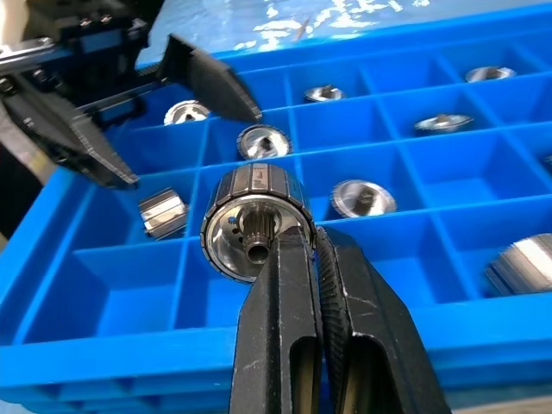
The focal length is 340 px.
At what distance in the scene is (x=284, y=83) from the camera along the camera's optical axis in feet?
0.801

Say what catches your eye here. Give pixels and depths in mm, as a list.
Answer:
- roller [254, 226]: 101 mm

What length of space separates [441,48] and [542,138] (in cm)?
9.8

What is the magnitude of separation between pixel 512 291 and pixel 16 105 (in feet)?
0.694

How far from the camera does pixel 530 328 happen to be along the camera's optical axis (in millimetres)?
92

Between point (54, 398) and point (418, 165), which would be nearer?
point (54, 398)

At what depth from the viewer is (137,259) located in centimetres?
15.7

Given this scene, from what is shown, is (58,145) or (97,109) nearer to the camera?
(58,145)

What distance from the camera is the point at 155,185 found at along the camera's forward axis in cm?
19.1

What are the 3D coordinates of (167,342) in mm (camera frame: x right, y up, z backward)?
(-31, -41, -101)

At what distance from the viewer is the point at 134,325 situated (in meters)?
0.156

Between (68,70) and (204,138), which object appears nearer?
(68,70)

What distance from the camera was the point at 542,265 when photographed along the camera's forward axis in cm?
12.6

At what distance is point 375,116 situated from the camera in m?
0.211

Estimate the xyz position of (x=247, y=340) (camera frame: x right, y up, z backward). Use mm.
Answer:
(-4, -24, -61)

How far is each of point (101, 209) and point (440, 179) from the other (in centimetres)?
19.0

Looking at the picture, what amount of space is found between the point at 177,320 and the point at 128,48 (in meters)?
0.133

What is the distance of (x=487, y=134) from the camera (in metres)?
0.177
